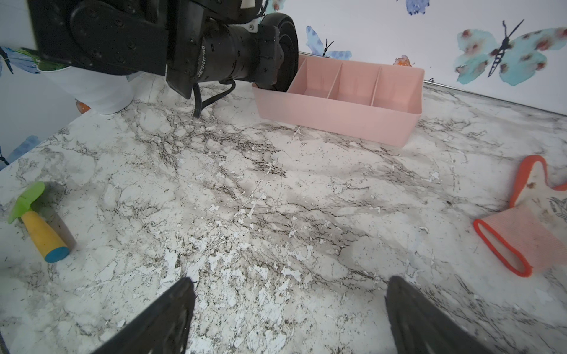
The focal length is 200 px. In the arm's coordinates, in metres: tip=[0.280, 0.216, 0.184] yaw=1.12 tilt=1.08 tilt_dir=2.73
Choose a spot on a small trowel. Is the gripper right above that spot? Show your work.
Small trowel: pixel (52, 247)
Where the gripper would land: (297, 310)
Offset right in the picture ≈ -0.354 m
Offset up in the picture ≈ 0.071 m
Picture right, in the arm's axes = (cos(yaw), sin(yaw)) = (cos(1.12), sin(1.12)) = (0.436, 0.900)
Picture up, in the arm's axes = (-sin(yaw), cos(yaw)) = (-0.900, 0.436)
Move = offset right * picture right + offset up * picture up = -0.354 * (0.436, 0.900) + 0.071 * (-0.900, 0.436) = (-0.218, -0.288) m
Goal = tip + move = (0.280, 0.216) + (-0.218, -0.288) = (0.062, -0.072) m
Distance to move = sqrt((-0.218)^2 + (-0.288)^2) = 0.361 m
Lined up (within 0.02 m)? 0.361 >= 0.02, so no
